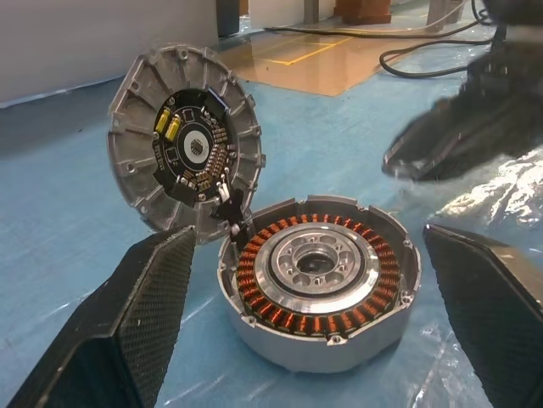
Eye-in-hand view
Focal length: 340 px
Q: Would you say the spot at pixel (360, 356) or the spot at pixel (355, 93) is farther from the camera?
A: The farther one is the spot at pixel (355, 93).
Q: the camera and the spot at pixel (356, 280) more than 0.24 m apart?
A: No
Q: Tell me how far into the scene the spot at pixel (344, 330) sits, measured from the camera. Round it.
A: Roughly 0.14 m from the viewpoint.
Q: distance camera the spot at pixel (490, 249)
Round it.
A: Depth: 0.07 m.
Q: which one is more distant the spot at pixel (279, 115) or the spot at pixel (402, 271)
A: The more distant is the spot at pixel (279, 115).
